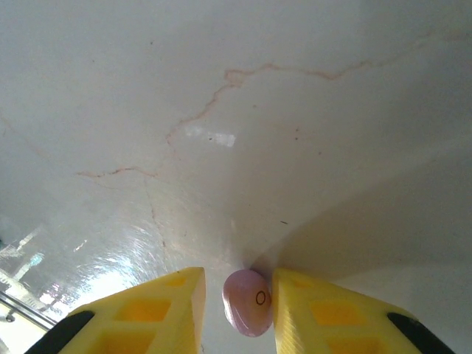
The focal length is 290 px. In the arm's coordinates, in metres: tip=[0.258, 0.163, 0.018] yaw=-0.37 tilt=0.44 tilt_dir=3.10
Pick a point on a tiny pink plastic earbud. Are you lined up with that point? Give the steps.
Tiny pink plastic earbud: at (248, 304)
Spot straight below the gripper: (238, 280)
Gap right in the image ≈ 0.006 m
Gap up in the image ≈ -0.001 m
Image right, in the arm's axes = (cos(yaw), sin(yaw)) = (cos(-0.37), sin(-0.37)) = (0.932, -0.362)
Image up, in the arm's axes = (-sin(yaw), cos(yaw)) = (0.362, 0.932)
Move = gap right × image right + gap up × image up = 0.006 × (0.932, -0.362) + (-0.001) × (0.362, 0.932) = (0.005, -0.003) m
Target = tip + move = (0.258, 0.163) + (0.005, -0.003) = (0.263, 0.160) m
Distance to move = √(0.005² + (-0.003)²) = 0.006 m
Lined up (within 0.02 m)? 0.006 < 0.02, so yes
